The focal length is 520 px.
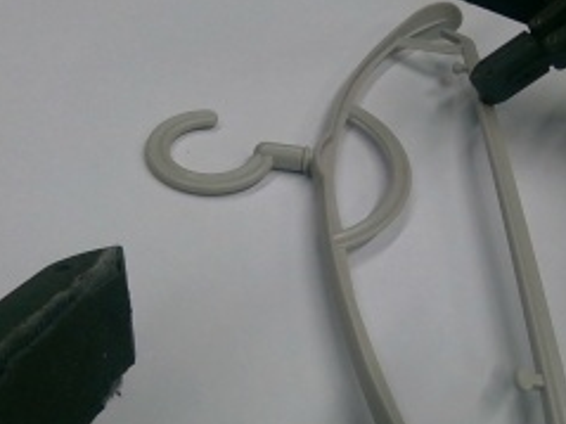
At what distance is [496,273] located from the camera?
24.1cm

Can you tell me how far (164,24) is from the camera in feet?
1.253

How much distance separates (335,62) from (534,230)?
0.615 ft

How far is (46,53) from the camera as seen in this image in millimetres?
337

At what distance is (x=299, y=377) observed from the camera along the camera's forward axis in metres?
0.192

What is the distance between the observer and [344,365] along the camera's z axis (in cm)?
19.8

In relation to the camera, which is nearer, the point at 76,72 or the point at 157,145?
the point at 157,145

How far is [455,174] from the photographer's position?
0.295 meters

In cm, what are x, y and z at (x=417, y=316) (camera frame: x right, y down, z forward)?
(5.9, 4.6, 21.9)

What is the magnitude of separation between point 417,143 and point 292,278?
137mm

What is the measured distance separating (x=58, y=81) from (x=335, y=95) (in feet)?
0.548

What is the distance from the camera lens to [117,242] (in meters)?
0.232

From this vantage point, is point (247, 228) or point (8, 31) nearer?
point (247, 228)

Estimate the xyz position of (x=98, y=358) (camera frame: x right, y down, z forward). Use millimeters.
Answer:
(-29, 23, 82)

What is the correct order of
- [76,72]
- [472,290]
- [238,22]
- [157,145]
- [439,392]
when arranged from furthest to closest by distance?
1. [238,22]
2. [76,72]
3. [157,145]
4. [472,290]
5. [439,392]

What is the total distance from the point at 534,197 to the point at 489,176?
29 mm

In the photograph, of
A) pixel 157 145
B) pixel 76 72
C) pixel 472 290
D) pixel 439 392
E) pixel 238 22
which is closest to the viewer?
pixel 439 392

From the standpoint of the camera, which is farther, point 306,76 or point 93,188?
point 306,76

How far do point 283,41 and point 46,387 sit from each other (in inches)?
13.87

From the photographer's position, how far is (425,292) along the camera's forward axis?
0.228 meters

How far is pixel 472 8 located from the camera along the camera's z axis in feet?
1.502

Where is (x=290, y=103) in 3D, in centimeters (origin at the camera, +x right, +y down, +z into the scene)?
(0.5, -6.9, 32.9)

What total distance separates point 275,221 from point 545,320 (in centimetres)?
13.3
